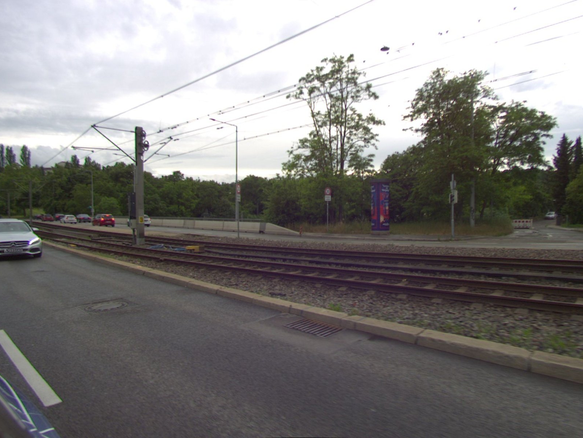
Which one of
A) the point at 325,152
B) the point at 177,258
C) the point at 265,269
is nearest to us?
the point at 265,269

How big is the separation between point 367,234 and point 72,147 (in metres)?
20.3

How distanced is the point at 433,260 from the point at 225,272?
5.98m

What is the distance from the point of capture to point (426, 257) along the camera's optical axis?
411 inches

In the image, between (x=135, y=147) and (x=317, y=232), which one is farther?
(x=317, y=232)

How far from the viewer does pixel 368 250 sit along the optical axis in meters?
14.4

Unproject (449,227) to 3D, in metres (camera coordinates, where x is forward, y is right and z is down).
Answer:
(30.17, 13.33, 0.72)

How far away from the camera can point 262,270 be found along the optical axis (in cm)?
947

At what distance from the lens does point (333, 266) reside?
1083 centimetres

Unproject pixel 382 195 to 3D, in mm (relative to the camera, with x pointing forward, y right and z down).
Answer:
(27121, 6893, -1691)

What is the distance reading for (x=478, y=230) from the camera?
29.1 m

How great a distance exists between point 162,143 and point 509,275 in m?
17.2

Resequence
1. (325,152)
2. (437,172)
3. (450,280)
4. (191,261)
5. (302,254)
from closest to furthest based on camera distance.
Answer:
(450,280)
(191,261)
(302,254)
(437,172)
(325,152)

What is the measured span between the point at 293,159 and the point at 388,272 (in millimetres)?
24951

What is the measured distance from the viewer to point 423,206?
33785mm

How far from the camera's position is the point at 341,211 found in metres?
33.9

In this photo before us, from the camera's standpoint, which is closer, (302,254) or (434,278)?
(434,278)

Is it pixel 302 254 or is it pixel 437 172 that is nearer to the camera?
pixel 302 254

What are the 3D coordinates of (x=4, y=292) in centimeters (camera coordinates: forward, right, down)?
(768, -586, 145)

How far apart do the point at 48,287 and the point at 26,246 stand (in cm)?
853

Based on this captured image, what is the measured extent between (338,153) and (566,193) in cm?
3788

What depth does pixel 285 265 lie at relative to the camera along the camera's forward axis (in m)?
11.0

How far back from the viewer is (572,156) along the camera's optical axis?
193ft
